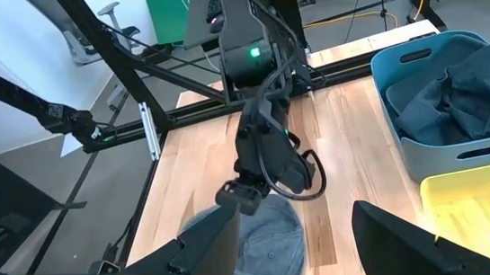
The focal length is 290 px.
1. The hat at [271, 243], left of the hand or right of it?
left
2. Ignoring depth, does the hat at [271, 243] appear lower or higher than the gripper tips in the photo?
lower
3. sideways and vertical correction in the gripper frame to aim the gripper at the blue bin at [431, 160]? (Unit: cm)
right: 21.6 centimetres / down: 9.0 centimetres
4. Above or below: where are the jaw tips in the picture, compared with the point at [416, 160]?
below
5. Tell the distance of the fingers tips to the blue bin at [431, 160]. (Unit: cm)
around 38.1 centimetres
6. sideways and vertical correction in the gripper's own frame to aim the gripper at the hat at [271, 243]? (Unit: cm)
left: 1.6 centimetres / down: 23.6 centimetres
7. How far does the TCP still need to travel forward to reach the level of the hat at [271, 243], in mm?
around 304 millimetres
